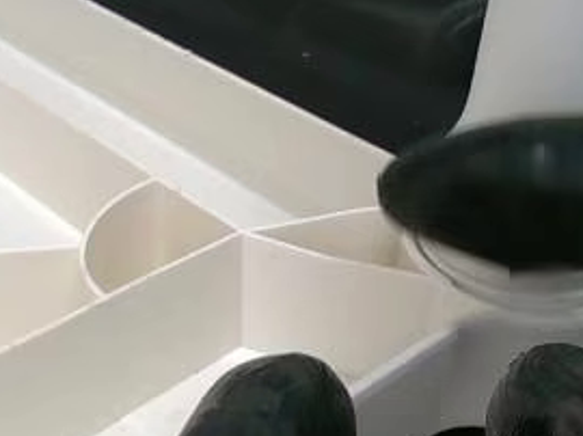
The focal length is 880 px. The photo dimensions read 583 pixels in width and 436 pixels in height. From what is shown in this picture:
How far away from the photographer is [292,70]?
0.364 m

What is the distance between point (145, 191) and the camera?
23.3 cm

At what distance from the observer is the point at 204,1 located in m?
0.419

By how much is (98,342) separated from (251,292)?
40 mm

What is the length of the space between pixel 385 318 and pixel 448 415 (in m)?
0.025

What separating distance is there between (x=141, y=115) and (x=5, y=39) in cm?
8.7

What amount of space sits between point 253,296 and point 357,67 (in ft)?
0.574

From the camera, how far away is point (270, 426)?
75 millimetres

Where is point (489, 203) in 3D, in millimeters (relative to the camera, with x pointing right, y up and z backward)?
(36, 2, -160)

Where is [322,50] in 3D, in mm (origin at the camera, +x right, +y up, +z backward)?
(13, 69, -378)

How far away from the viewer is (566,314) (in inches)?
7.01

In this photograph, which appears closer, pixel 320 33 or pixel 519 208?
pixel 519 208

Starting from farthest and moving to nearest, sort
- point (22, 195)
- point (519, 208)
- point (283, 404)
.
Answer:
1. point (22, 195)
2. point (519, 208)
3. point (283, 404)

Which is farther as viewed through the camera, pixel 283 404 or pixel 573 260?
pixel 573 260

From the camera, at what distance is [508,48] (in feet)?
0.576

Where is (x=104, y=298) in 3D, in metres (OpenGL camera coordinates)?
(-0.040, -0.018, -0.190)

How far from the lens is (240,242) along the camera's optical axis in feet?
0.692

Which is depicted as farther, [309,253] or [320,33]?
[320,33]

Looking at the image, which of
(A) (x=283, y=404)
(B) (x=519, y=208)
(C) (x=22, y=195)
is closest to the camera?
(A) (x=283, y=404)

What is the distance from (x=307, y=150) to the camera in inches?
9.99

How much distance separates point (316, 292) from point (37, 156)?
0.120 metres

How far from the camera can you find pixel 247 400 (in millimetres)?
80

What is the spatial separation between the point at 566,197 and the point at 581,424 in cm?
8.5
